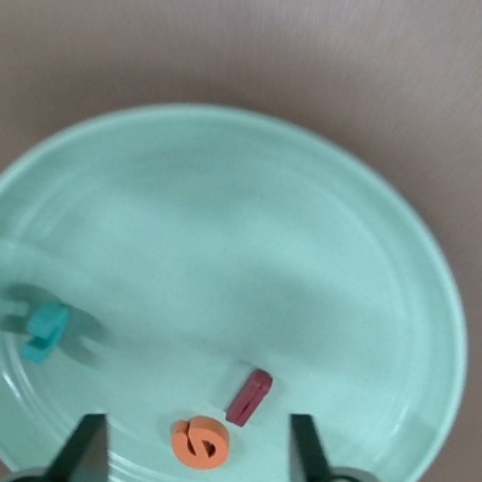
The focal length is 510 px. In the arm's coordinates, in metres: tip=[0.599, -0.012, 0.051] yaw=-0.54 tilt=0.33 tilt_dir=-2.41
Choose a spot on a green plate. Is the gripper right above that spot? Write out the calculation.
Green plate: at (215, 244)
Where the gripper would land: (216, 347)
Error right in the image ≈ 0.001 m
Error up in the image ≈ 0.046 m
Image right, in the arm's axes = (cos(yaw), sin(yaw)) = (cos(-0.54), sin(-0.54)) = (0.858, -0.514)
Image up, in the arm's axes = (-sin(yaw), cos(yaw)) = (0.514, 0.858)
Move = error right · image right + error up · image up = 0.001 · (0.858, -0.514) + 0.046 · (0.514, 0.858) = (0.025, 0.039) m
Target = tip + move = (0.599, -0.012) + (0.025, 0.039) = (0.624, 0.027) m
Length of the move = √(0.025² + 0.039²) = 0.046 m
Lined up (within 0.02 m)? 0.046 ≥ 0.02, so no
